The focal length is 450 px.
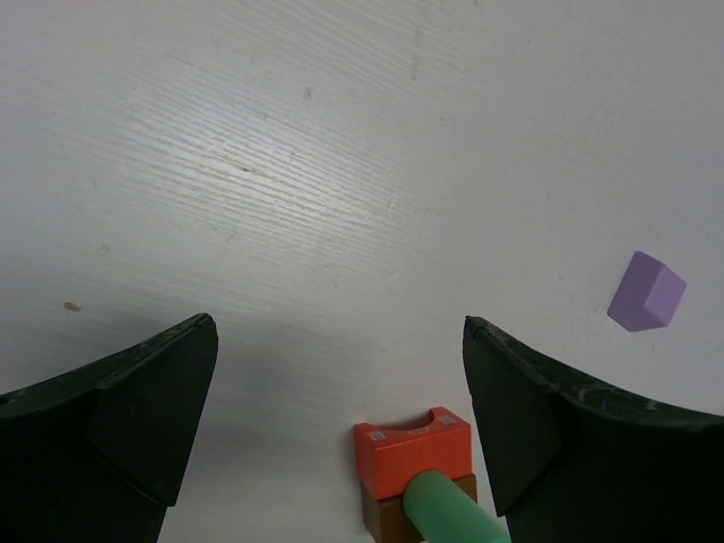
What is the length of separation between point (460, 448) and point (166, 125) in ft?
0.732

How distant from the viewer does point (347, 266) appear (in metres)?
0.242

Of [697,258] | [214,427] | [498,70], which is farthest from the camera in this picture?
[697,258]

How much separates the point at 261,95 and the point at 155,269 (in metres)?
0.100

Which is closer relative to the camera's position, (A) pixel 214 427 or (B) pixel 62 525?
(B) pixel 62 525

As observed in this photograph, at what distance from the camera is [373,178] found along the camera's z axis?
0.244 m

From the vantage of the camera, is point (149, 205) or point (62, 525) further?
point (149, 205)

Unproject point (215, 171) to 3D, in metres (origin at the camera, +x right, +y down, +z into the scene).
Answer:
(-0.067, -0.051, 0.215)

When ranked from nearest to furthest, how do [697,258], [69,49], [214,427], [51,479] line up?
[51,479]
[69,49]
[214,427]
[697,258]

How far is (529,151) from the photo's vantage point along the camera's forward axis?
0.279 metres

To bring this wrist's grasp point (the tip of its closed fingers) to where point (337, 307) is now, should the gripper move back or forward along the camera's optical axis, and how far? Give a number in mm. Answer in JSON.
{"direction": "forward", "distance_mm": 93}

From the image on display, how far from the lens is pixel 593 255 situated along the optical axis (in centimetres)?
30.4

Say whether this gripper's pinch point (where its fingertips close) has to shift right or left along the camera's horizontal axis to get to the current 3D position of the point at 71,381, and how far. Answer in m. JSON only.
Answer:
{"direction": "left", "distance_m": 0.050}

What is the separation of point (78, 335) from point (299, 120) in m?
0.147

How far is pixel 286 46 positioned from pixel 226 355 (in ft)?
0.519

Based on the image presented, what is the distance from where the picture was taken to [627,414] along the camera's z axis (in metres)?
0.067

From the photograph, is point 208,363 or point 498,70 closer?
point 208,363

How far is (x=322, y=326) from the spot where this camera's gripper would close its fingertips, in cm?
9.2

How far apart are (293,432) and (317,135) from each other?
0.158 m

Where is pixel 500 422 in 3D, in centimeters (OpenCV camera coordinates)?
(3.7, 3.7, 11.1)

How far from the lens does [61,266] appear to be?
19.5 cm

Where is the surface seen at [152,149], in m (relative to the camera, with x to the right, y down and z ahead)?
(-0.093, -0.058, 0.204)

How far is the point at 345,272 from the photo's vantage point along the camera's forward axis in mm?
242

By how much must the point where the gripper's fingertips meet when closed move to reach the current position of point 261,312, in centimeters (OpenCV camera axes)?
(-4.2, 0.2, 7.8)

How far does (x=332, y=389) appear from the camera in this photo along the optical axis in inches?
9.62

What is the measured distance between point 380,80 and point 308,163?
0.204 feet

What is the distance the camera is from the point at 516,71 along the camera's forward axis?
271 millimetres
